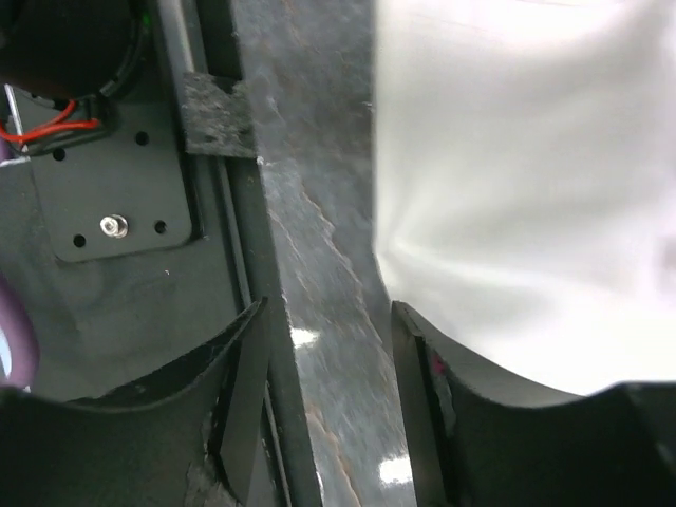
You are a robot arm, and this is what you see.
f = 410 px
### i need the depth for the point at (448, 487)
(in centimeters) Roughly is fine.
8 cm

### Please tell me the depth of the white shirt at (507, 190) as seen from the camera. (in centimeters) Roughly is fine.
18 cm

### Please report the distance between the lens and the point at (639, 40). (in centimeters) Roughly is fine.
17 cm

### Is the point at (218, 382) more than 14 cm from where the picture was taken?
No

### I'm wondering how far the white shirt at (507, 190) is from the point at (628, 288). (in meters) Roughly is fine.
0.07 m

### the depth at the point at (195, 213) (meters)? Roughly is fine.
0.19 m

